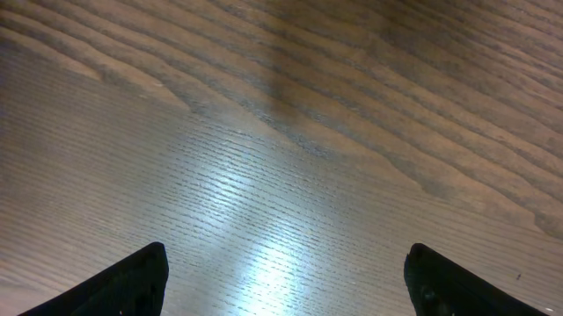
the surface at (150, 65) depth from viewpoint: 7 inches.
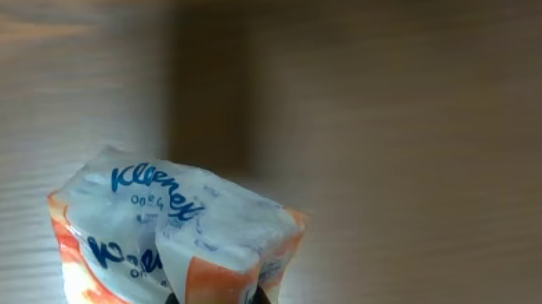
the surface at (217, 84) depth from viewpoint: 6 inches.
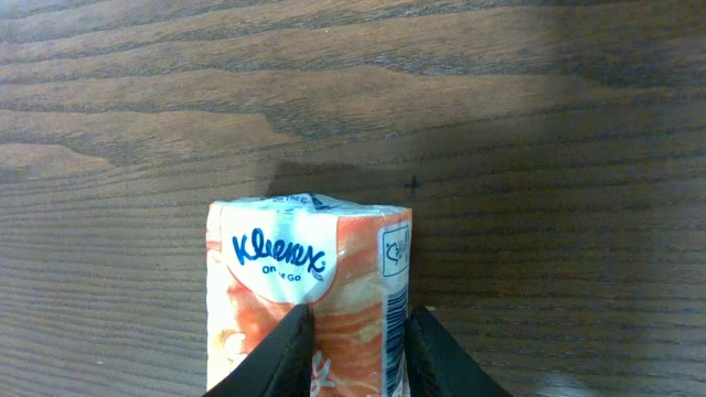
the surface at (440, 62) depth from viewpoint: 4 inches.
